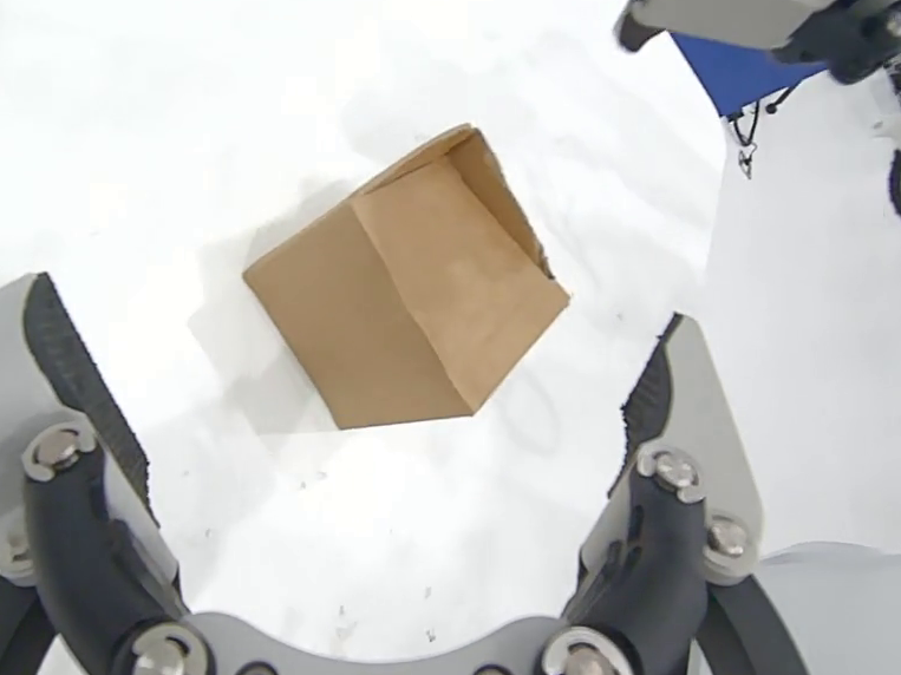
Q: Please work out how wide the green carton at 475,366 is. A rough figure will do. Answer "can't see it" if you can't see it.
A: can't see it
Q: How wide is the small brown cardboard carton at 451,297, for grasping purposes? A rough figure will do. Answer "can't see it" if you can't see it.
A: Around 11cm
